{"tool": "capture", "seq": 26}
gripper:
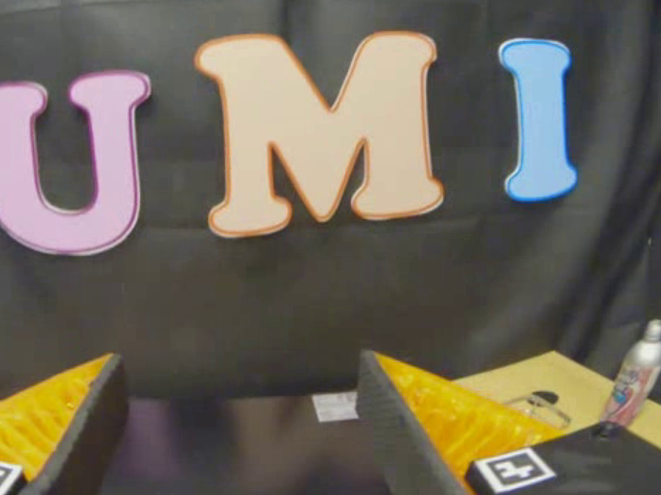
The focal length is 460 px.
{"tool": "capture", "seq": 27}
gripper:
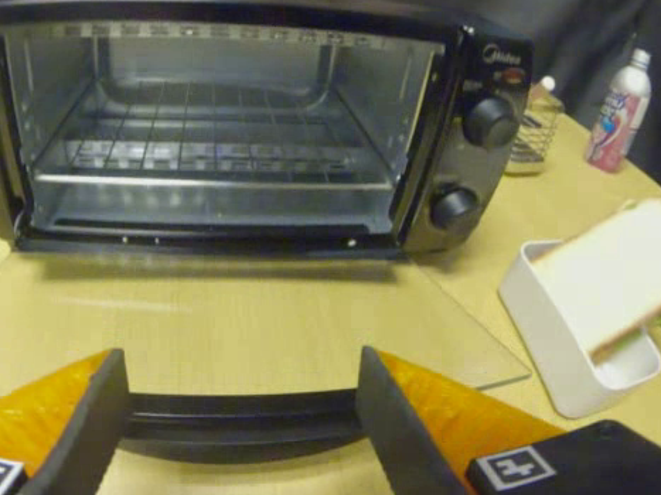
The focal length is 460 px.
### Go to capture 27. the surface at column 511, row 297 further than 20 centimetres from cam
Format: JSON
{"value": true}

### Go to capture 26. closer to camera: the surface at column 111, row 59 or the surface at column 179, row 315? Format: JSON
{"value": "surface at column 111, row 59"}

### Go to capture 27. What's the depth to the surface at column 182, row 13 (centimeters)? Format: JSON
{"value_cm": 19.2}

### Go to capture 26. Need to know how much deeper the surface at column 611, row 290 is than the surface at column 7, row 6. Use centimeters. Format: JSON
{"value_cm": 39.3}

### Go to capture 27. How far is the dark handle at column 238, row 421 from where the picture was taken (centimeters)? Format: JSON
{"value_cm": 18.8}

